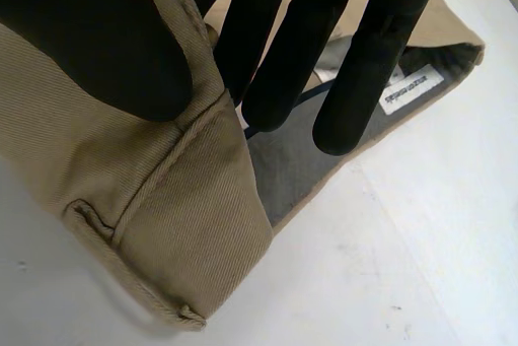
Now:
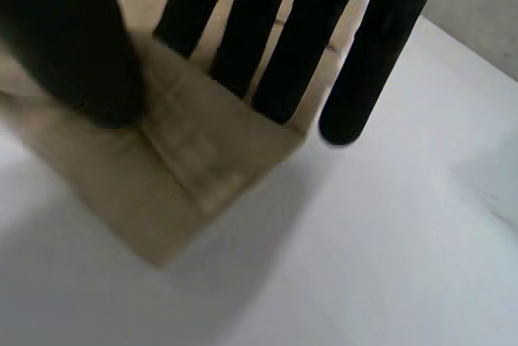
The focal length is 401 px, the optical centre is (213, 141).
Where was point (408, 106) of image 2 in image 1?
[502, 138]
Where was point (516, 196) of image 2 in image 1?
out of view
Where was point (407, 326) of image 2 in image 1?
[453, 280]
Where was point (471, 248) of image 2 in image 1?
[511, 255]
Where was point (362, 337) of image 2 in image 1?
[427, 273]
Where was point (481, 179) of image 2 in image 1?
out of view
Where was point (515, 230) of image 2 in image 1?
out of view
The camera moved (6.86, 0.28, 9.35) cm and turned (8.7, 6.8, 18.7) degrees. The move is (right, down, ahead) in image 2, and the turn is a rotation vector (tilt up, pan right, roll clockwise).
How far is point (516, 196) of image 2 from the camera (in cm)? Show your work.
In image 1: out of view, so can't triangulate
Estimated depth ≈ 27.0 cm
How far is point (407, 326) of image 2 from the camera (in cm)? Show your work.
In image 1: (453, 280)
Lens distortion: small
Without the rotation = (453, 280) rotated by (-8.7, -6.8, -18.7) degrees = (443, 261)
Shift in y = 261 - 326 = -65 px
Pixels from centre = 261 - 141 = 120 px
Depth = (focal length × move down - pixels from centre × move ahead) / shift = (401 × 0.28 - 120 × 9.35) / (-65) = (112.28 - 1122) / (-65) = -1009.72 / (-65) = 15.5 cm
